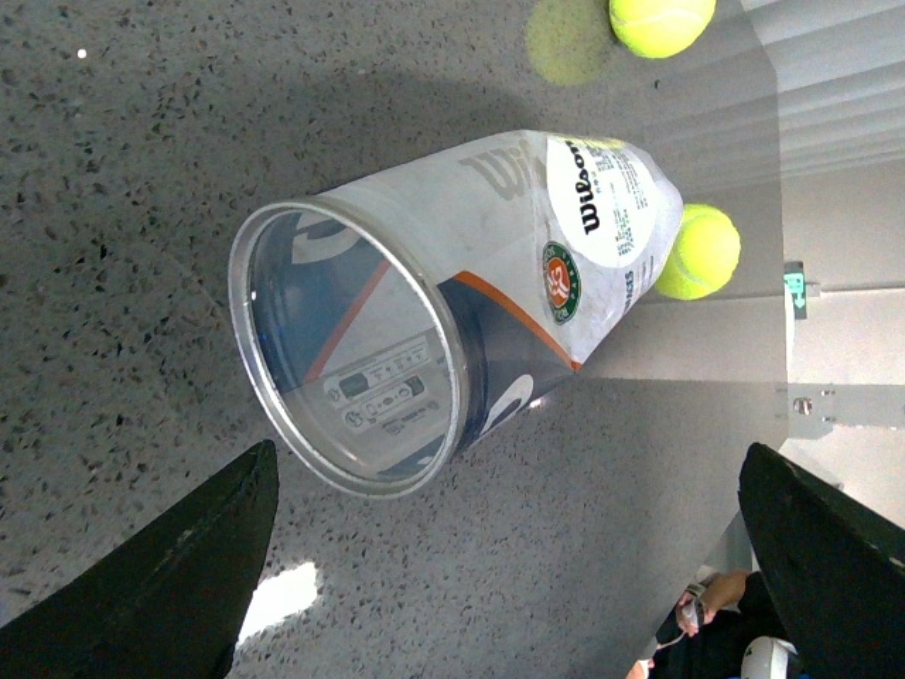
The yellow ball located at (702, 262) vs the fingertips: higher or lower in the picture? higher
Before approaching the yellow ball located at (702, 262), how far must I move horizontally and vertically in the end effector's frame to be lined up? right by 16.1 centimetres, then down by 7.1 centimetres
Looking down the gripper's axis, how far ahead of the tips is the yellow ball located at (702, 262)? 28.0 centimetres
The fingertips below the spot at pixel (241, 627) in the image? no
